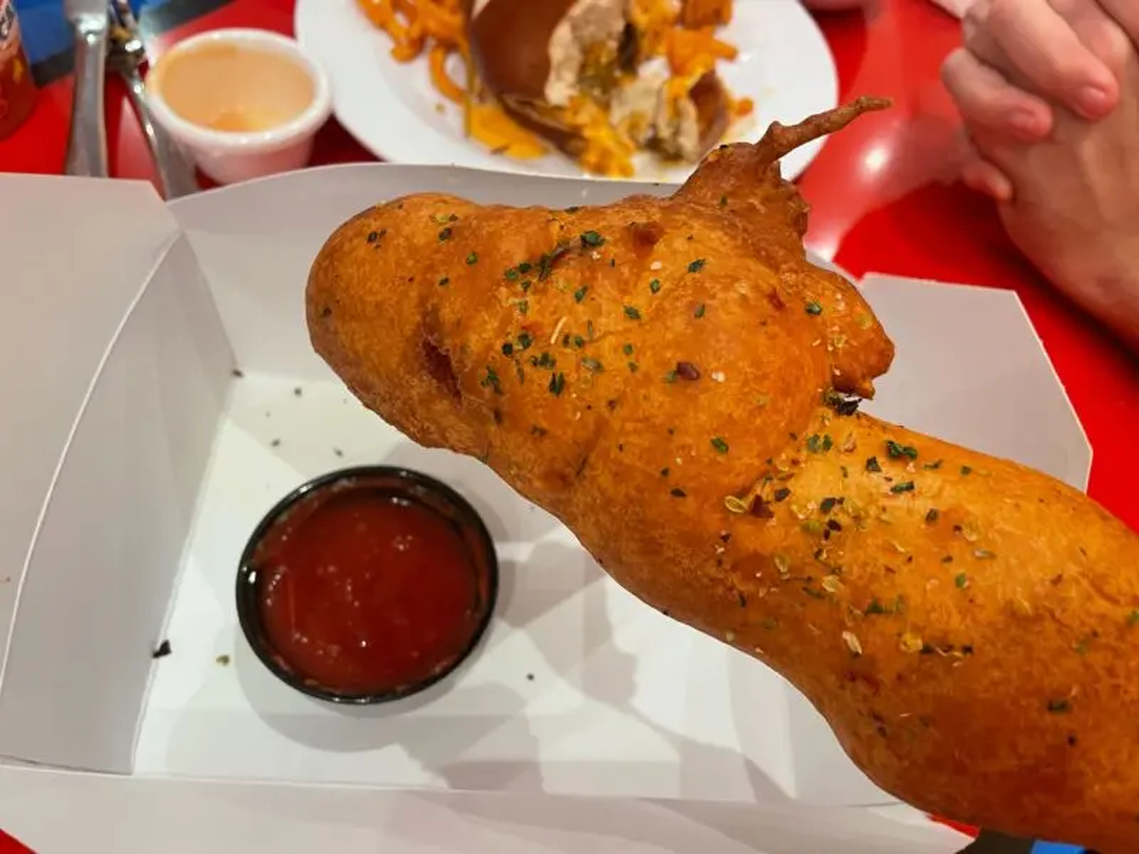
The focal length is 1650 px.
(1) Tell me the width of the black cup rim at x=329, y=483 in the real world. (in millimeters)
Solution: 68
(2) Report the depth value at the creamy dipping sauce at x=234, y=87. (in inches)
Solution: 22.0
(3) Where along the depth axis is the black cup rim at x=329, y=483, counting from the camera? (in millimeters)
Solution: 478
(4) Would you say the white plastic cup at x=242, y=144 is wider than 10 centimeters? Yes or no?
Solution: no
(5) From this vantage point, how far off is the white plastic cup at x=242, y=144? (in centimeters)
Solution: 52.5
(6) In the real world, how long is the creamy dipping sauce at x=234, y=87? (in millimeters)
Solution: 57
